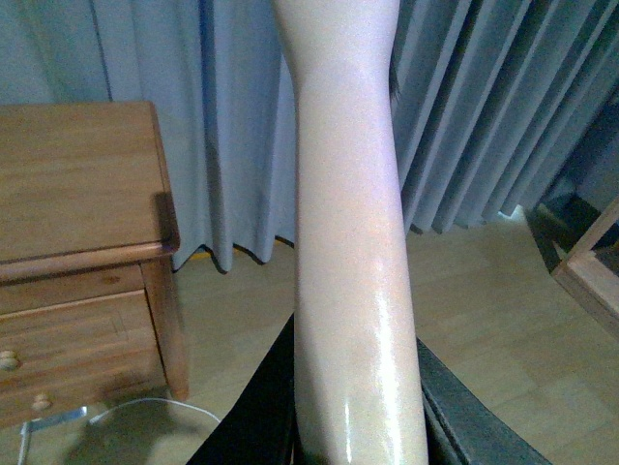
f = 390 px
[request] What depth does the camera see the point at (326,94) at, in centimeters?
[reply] 8.8 cm
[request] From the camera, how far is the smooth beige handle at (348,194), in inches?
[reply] 3.1 in
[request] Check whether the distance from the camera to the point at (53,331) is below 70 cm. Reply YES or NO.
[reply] YES
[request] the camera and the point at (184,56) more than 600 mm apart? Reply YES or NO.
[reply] YES
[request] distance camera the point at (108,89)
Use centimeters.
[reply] 68.4 cm
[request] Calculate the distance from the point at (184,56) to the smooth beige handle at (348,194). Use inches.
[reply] 30.2 in
